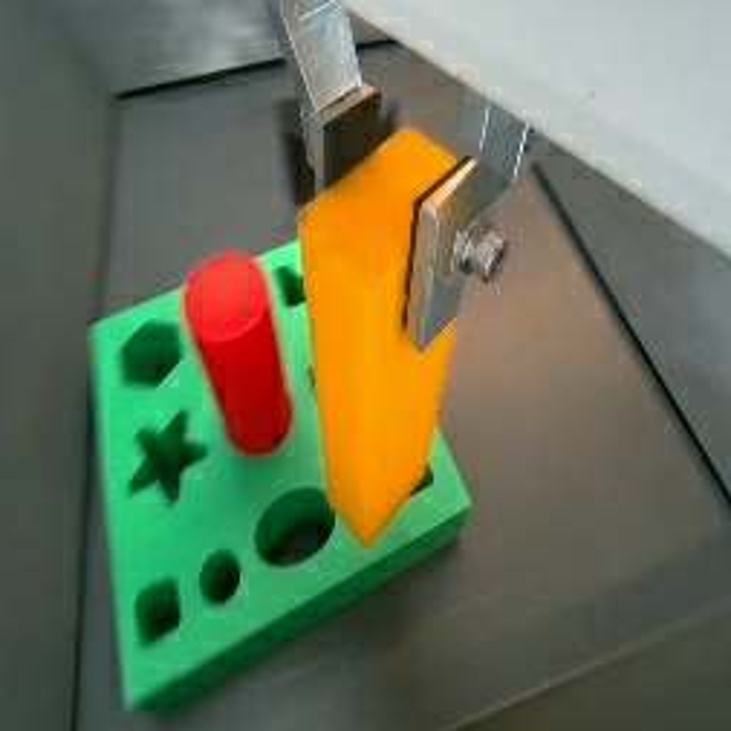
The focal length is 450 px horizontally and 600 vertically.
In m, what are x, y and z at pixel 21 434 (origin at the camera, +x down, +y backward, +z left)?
(0.040, -0.335, 0.262)

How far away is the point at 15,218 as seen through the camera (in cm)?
40.6

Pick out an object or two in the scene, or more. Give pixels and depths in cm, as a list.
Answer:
- board (197,602): 27.8 cm

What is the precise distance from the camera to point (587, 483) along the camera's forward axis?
369 mm

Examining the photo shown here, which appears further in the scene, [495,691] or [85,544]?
[85,544]

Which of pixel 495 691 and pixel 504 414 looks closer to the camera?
pixel 495 691

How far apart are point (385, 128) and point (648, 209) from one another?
26.8cm

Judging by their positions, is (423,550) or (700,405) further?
(700,405)

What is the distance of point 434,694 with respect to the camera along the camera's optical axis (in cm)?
30.1

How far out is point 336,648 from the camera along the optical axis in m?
0.314

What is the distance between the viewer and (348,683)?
11.97 inches

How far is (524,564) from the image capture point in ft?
1.114

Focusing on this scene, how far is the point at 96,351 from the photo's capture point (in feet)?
1.183

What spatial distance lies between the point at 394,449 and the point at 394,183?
3.57 inches

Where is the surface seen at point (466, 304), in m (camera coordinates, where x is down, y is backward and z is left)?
(-0.045, -0.451, -0.100)

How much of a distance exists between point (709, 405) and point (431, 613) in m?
0.268

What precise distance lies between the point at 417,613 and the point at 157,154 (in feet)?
1.641

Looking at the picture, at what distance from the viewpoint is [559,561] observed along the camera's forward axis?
1.117ft
